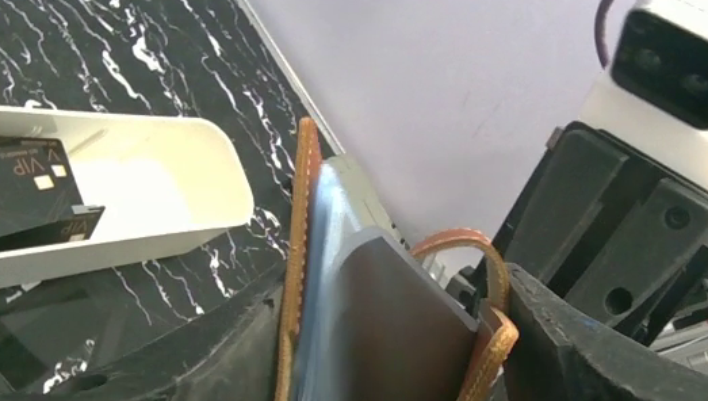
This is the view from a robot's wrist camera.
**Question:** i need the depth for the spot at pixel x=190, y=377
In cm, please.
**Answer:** Looks like 7.7 centimetres.

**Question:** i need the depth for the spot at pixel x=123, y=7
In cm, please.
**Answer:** Looks like 63.8 centimetres.

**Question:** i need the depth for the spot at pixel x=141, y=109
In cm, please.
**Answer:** Looks like 59.7 centimetres.

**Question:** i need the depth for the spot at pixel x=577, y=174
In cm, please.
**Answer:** Looks like 19.8 centimetres.

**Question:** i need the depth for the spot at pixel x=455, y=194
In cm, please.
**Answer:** Looks like 94.3 centimetres.

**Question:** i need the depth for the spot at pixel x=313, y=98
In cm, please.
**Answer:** Looks like 95.5 centimetres.

